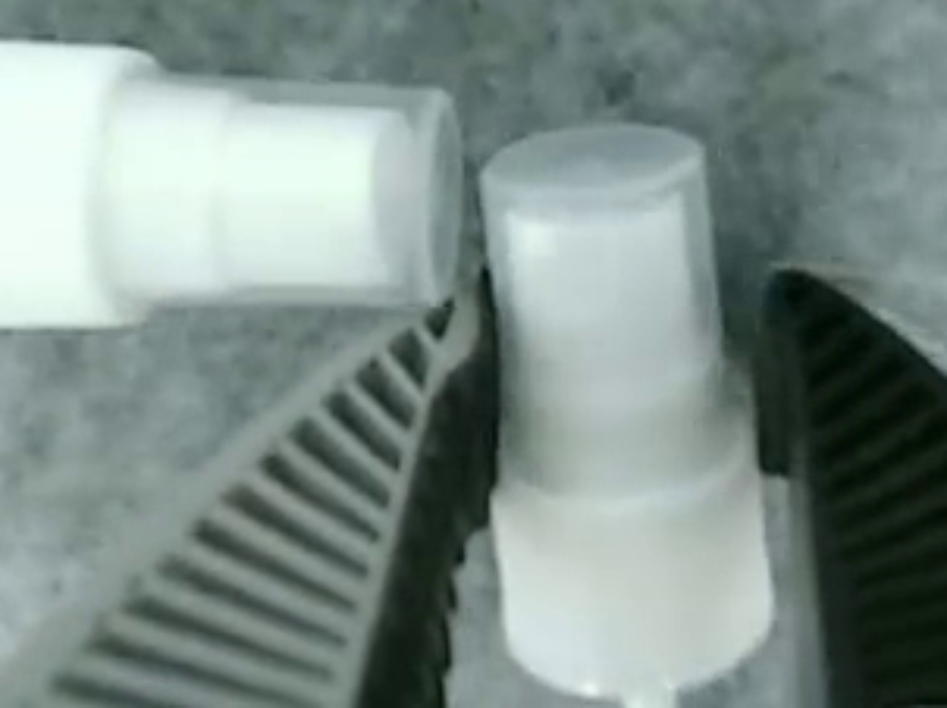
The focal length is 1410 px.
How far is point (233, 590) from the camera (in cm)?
9.3
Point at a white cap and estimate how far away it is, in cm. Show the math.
Location: (628, 524)
Edges: (501, 423), (723, 400)
Span in pixels = sqrt((723 - 501)^2 + (423 - 400)^2) = 223 px
Real span ≈ 1.9 cm
Depth = focal length * real span / span in pixels = 1410 * 1.9 / 223 = 12.0 cm
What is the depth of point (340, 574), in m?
0.094
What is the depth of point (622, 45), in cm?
13.0
